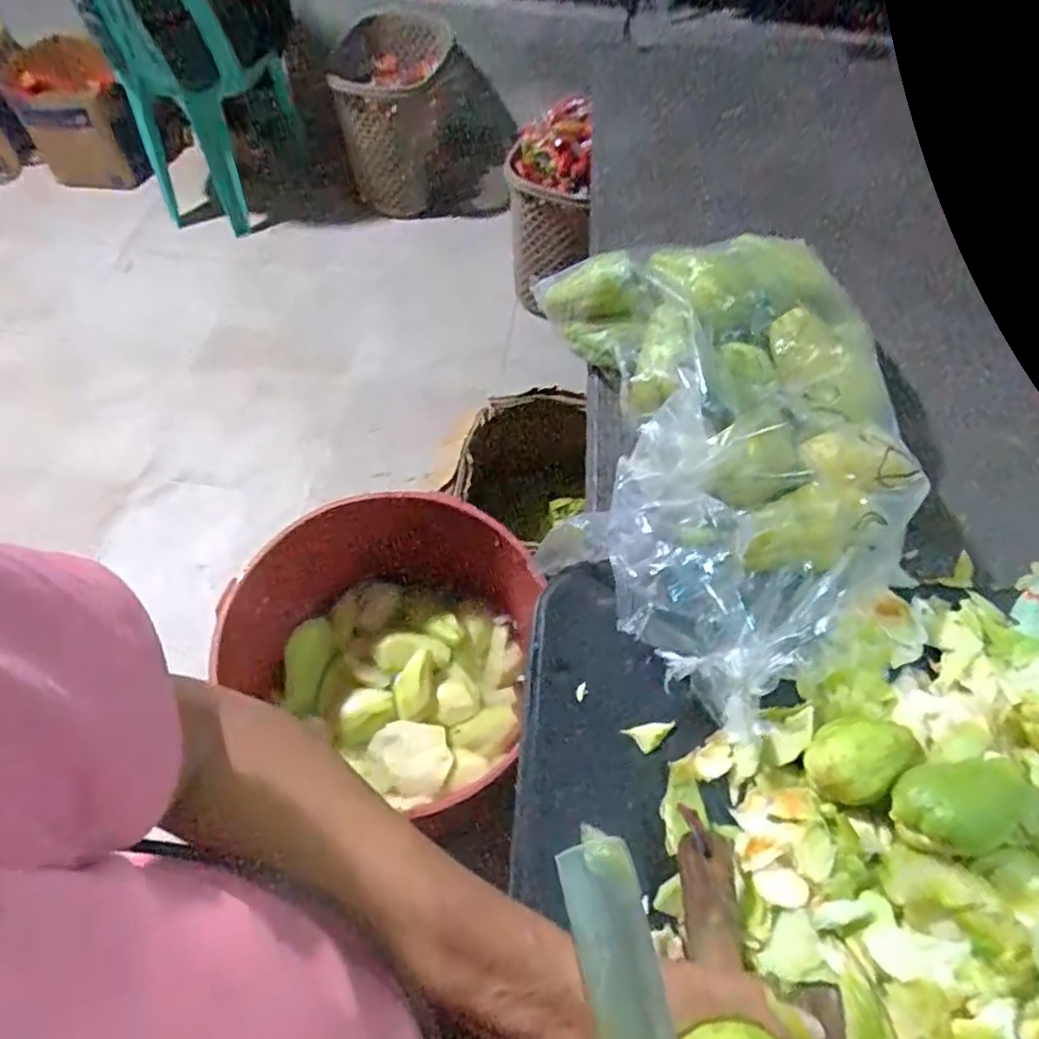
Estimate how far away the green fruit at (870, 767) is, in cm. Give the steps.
Opposite edges: (802, 757), (923, 757)
Actual size: about 10.3 cm
Size in the image = 923 - 802 = 121 px
Focal length: about 670 px
Depth = focal length * actual size / size in the image = 670 * 10.3 / 121 = 57.0 cm
